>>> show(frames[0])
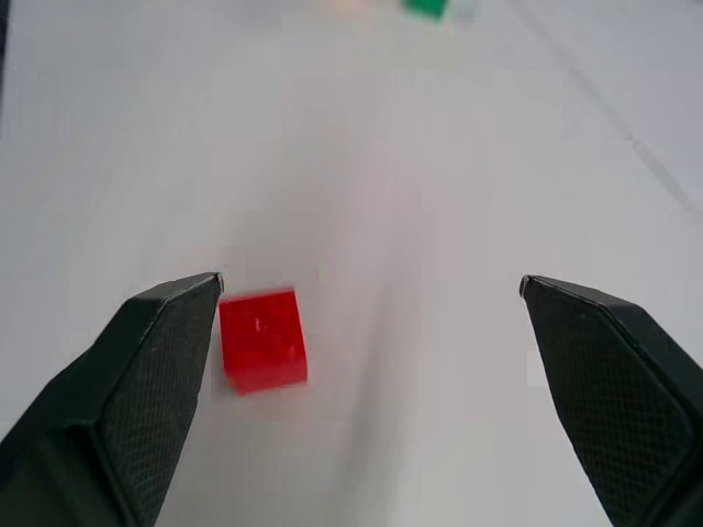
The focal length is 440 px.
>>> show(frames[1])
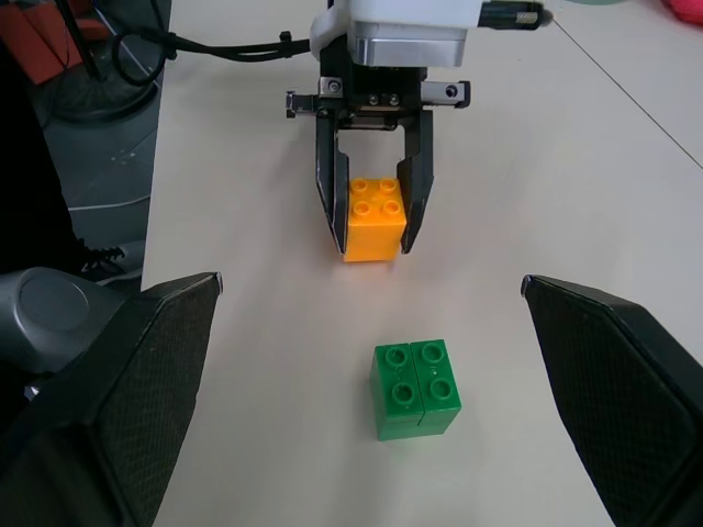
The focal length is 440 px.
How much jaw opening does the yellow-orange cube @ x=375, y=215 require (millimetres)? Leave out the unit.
29
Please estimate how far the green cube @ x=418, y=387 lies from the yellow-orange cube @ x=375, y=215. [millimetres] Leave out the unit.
88
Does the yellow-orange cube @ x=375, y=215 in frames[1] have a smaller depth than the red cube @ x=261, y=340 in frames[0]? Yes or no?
No
